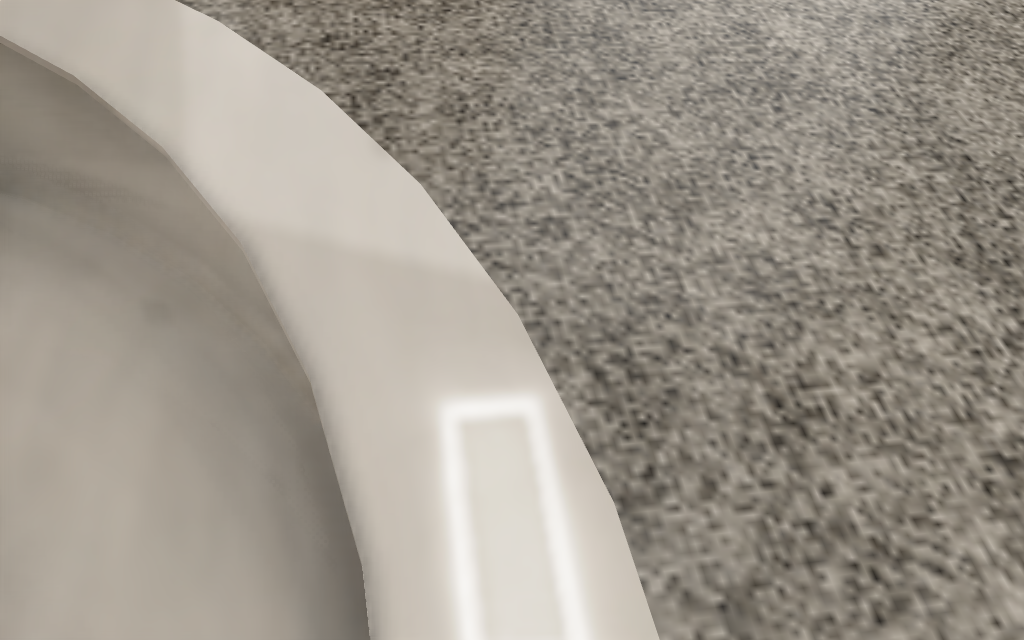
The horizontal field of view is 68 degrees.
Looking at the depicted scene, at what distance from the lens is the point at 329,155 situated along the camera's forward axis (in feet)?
0.547

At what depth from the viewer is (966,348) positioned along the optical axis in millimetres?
270

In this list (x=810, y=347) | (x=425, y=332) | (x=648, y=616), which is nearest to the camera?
(x=648, y=616)

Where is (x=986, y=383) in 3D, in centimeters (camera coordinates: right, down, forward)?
(16.4, 2.2, 26.0)

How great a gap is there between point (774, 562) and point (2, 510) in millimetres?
204

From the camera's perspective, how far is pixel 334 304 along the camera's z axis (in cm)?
14.0

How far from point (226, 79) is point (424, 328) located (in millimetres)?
89

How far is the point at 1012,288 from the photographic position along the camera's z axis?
0.956 ft

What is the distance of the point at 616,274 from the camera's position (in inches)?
10.89

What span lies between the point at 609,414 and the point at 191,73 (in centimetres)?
15.1

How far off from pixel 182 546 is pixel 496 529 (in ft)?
0.360

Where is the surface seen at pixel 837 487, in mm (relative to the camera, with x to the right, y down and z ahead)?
(99, 51, 229)

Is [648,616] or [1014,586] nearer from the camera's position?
[648,616]

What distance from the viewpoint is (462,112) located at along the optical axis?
330 mm

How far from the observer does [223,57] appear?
18.6 centimetres

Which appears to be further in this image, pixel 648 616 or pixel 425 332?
pixel 425 332

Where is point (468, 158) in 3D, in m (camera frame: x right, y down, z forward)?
(-0.018, -0.066, 0.310)

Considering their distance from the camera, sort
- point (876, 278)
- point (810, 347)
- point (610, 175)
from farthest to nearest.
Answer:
point (610, 175), point (876, 278), point (810, 347)

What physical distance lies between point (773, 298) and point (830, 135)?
11.4cm

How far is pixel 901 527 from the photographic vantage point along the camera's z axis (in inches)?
8.76

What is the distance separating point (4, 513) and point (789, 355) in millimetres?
236

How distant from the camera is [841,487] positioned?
0.229 meters

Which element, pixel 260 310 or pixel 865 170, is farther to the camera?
pixel 865 170
